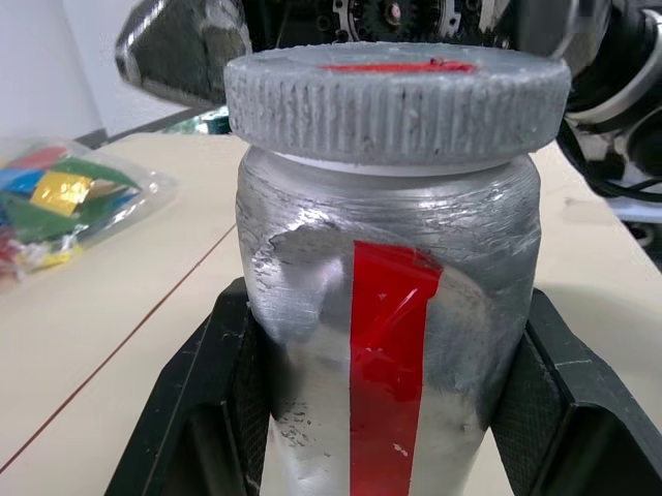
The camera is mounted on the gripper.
<question>What's the depth to the surface at [529, 274]? I need it in centimetres. No need to be exact. Reply in plain English.</question>
<answer>The range from the camera to the surface at [529, 274] is 6cm.</answer>
<question>Need the farther of the surface at [295, 199] and the surface at [80, 202] from the camera. Reply in plain English.</question>
<answer>Given the surface at [295, 199] and the surface at [80, 202], the farther one from the lens is the surface at [80, 202].</answer>
<question>Depth to the surface at [68, 191], please. I need it in centimetres. No need to be exact. Reply in plain English.</question>
<answer>From the look of it, the surface at [68, 191] is 37cm from the camera.</answer>
<question>does the jar located at [388, 310] sit further than 10cm away from the lens
Return a boolean.</question>
<answer>false</answer>
<question>Find the distance between the surface at [507, 329] and the camera. I need it in centimetres. No need to be exact. Reply in plain English.</question>
<answer>From the lens, the surface at [507, 329] is about 6cm away.</answer>
<question>depth of the surface at [244, 295]
I need it in centimetres. No need to be exact. Reply in plain English.</question>
<answer>In camera coordinates, the surface at [244, 295] has a depth of 8cm.</answer>
<question>How far does the surface at [115, 244] lie from the point of view of this shot? I need it in centimetres. No need to be exact. Reply in plain English.</question>
<answer>The camera is separated from the surface at [115, 244] by 40cm.</answer>
